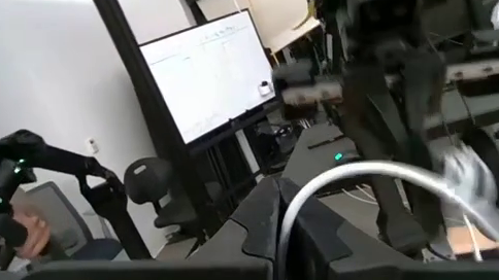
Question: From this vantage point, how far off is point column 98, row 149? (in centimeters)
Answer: About 285.0 centimeters

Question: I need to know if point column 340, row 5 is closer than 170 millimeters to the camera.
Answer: No

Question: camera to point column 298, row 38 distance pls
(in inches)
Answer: About 131.1 inches

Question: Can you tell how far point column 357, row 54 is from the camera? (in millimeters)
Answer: About 270 millimeters

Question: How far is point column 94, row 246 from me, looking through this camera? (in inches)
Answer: About 99.3 inches

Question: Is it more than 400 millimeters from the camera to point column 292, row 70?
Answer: No

